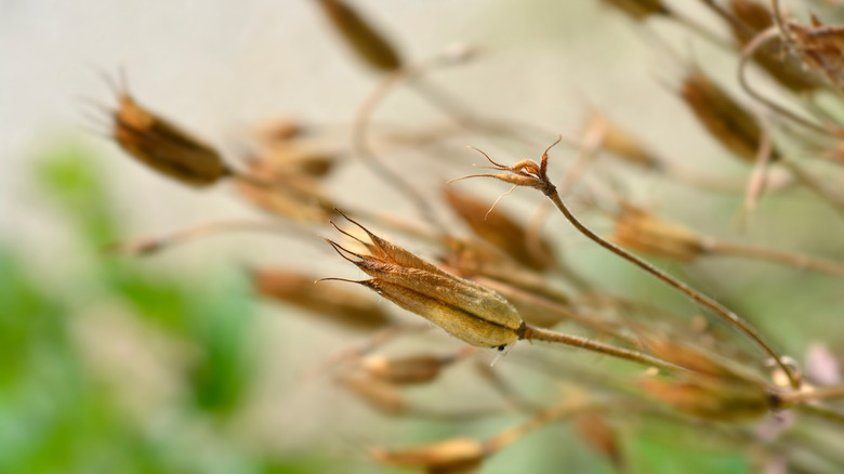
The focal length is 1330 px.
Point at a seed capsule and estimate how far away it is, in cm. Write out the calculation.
Location: (166, 145)
Edge pixels: (114, 114), (220, 179)
Apparent size = √((220 - 114)² + (179 - 114)²) = 124 px
Physical size ≈ 1.8 cm
Depth = focal length · physical size / apparent size = 1330 · 1.8 / 124 = 19.3 cm
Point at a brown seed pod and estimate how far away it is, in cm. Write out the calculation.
Location: (435, 293)
Edge pixels: (329, 241), (517, 337)
Apparent size = √((517 - 329)² + (337 - 241)²) = 211 px
Physical size ≈ 2.2 cm
Depth = focal length · physical size / apparent size = 1330 · 2.2 / 211 = 13.9 cm
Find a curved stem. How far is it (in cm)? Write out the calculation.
Location: (677, 287)
Edge pixels: (545, 194), (799, 382)
Apparent size = √((799 - 545)² + (382 - 194)²) = 316 px
Physical size ≈ 3.5 cm
Depth = focal length · physical size / apparent size = 1330 · 3.5 / 316 = 14.7 cm
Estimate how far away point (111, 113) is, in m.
0.18
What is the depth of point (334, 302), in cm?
22.2
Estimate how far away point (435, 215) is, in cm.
20.3
